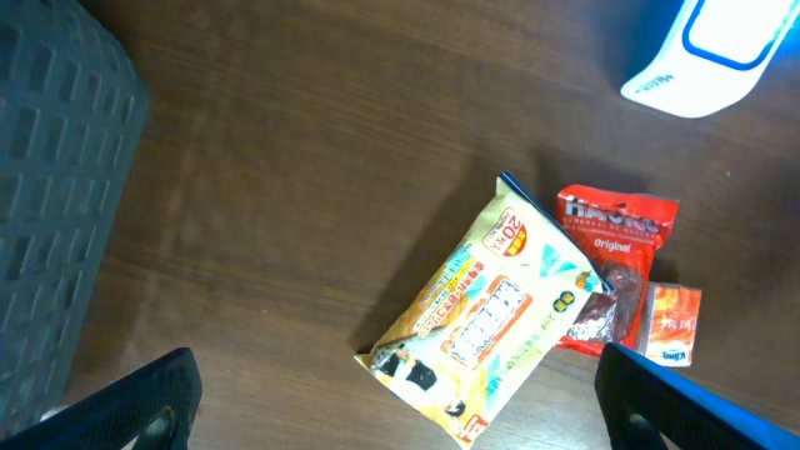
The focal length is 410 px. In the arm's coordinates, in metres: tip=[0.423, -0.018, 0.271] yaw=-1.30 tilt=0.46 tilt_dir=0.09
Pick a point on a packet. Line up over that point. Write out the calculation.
Packet: at (454, 358)
Where the gripper would land: (372, 259)
Offset right in the image ≈ 0.069 m
Offset up in the image ≈ -0.080 m
Image right, in the arm's axes = (cos(yaw), sin(yaw)) = (cos(-1.30), sin(-1.30)) = (0.267, -0.964)
Image up, in the arm's axes = (-sin(yaw), cos(yaw)) = (0.964, 0.267)
Move = offset right · image right + offset up · image up = 0.069 · (0.267, -0.964) + (-0.080) · (0.964, 0.267) = (-0.059, -0.088) m
New position = tip + move = (0.423, -0.018) + (-0.059, -0.088) = (0.364, -0.106) m
Distance to move = √((-0.059)² + (-0.088)²) = 0.106 m
Lined up before moving (within 0.02 m)? 0.106 ≥ 0.02, so no
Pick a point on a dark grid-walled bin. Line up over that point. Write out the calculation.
Dark grid-walled bin: at (73, 95)
Where the gripper would land: (372, 259)
Offset right in the image ≈ -0.181 m
Offset up in the image ≈ 0.108 m
Image right, in the arm's axes = (cos(yaw), sin(yaw)) = (cos(-1.30), sin(-1.30)) = (0.267, -0.964)
Image up, in the arm's axes = (-sin(yaw), cos(yaw)) = (0.964, 0.267)
Move = offset right · image right + offset up · image up = -0.181 · (0.267, -0.964) + 0.108 · (0.964, 0.267) = (0.056, 0.203) m
New position = tip + move = (0.423, -0.018) + (0.056, 0.203) = (0.479, 0.185) m
Distance to move = √(0.056² + 0.203²) = 0.211 m
Lined up before moving (within 0.02 m)? 0.211 ≥ 0.02, so no
